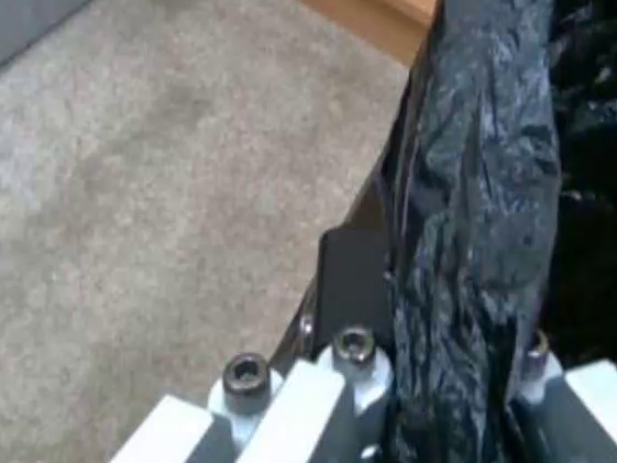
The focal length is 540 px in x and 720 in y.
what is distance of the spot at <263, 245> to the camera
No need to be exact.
49 centimetres
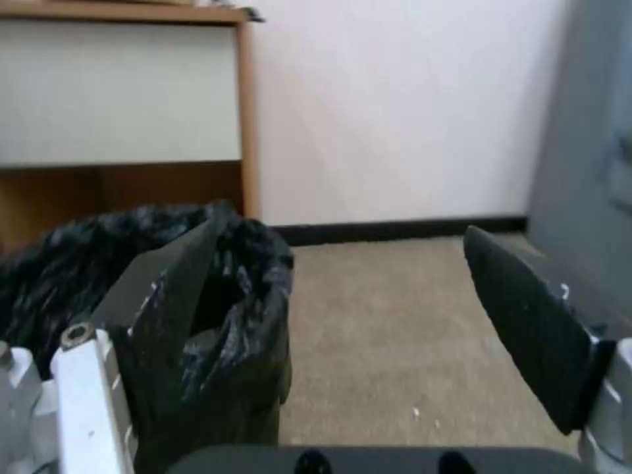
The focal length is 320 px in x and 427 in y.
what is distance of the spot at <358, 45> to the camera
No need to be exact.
80 centimetres
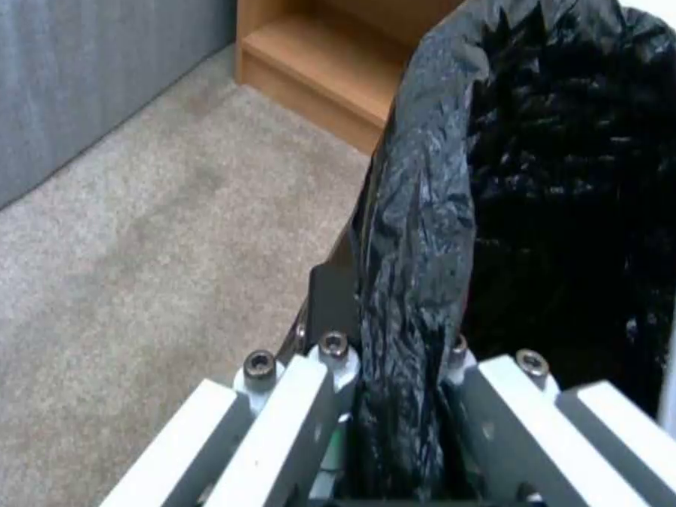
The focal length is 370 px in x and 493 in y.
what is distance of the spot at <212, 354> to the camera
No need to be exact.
41 centimetres
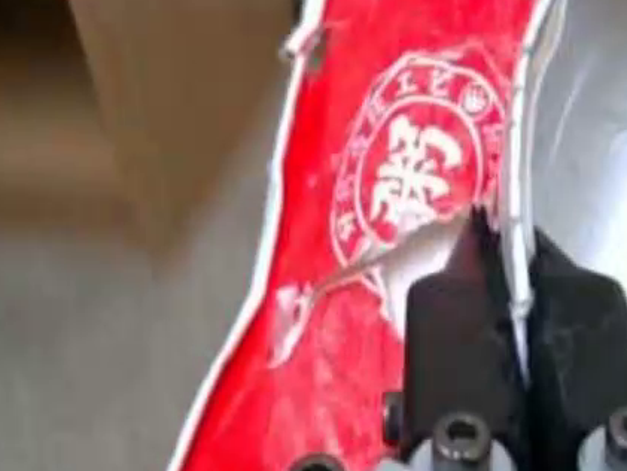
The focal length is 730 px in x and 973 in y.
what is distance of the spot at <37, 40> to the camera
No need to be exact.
82 centimetres
